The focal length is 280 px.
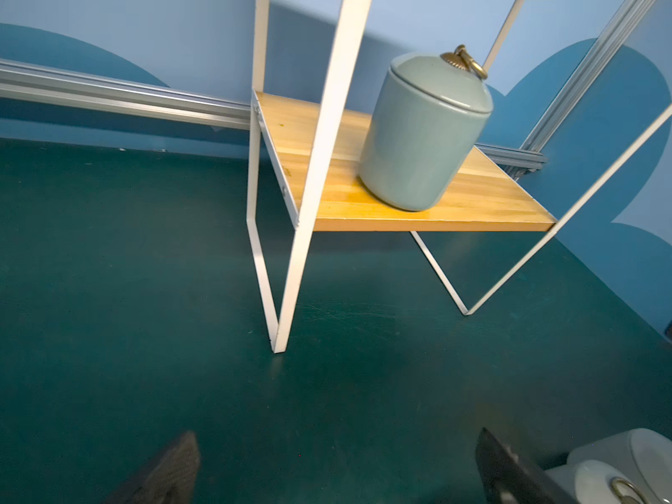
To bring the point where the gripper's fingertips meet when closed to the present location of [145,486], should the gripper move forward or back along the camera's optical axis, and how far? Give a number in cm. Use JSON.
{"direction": "back", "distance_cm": 2.8}

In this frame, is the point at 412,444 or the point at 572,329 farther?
the point at 572,329

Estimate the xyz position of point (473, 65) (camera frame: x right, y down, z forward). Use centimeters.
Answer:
(8.4, -10.5, 17.9)

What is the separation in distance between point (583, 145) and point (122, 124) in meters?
0.909

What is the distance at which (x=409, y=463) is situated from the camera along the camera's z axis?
24.7 centimetres

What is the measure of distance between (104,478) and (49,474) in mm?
34

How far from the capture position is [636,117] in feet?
1.917

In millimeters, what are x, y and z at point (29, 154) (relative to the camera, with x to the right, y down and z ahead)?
(-390, -116, 369)

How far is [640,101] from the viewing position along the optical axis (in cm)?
58.1

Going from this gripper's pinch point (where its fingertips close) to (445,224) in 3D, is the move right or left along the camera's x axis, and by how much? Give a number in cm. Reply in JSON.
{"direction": "right", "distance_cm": 9.1}

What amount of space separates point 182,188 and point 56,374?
9.92 inches

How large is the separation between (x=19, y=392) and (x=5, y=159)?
0.980ft

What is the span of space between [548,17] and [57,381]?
90.1 centimetres

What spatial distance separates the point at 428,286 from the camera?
410mm

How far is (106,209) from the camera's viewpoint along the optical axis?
342mm

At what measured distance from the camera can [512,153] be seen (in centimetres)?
68.6

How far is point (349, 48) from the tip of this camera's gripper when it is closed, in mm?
140

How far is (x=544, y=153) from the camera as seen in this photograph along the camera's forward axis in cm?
73.5

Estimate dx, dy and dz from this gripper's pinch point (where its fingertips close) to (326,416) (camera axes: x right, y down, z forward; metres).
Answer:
(-0.009, 0.088, 0.163)

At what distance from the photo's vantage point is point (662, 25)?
0.564 metres

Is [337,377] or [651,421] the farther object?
[651,421]

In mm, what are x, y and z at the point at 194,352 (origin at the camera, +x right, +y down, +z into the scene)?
(-133, 89, 260)

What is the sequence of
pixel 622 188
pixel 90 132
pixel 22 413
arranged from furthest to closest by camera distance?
pixel 622 188
pixel 90 132
pixel 22 413

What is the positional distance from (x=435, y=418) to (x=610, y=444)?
6.14 inches

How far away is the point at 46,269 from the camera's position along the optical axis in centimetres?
27.5

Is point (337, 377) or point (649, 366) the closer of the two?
point (337, 377)

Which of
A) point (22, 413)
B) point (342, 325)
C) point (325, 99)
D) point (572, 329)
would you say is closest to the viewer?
point (325, 99)
